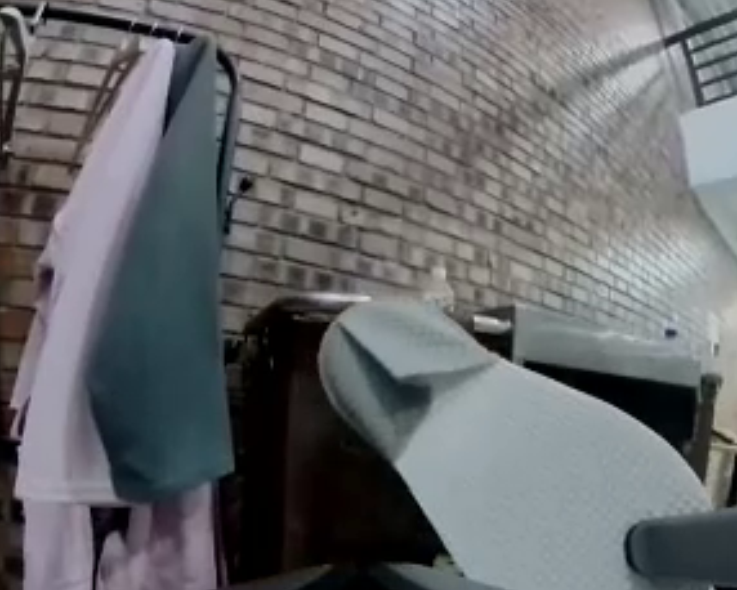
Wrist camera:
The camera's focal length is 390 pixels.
Prompt: Could you figure out which of the spot at pixel (496, 27) and the spot at pixel (287, 519) is farther away?
Response: The spot at pixel (496, 27)

Prompt: Could you figure out which of the spot at pixel (697, 282) and the spot at pixel (186, 253) is farther away?
Response: The spot at pixel (697, 282)

Prompt: Could you figure out which of the spot at pixel (441, 261) and the spot at pixel (408, 511) is farther away?
Response: The spot at pixel (441, 261)

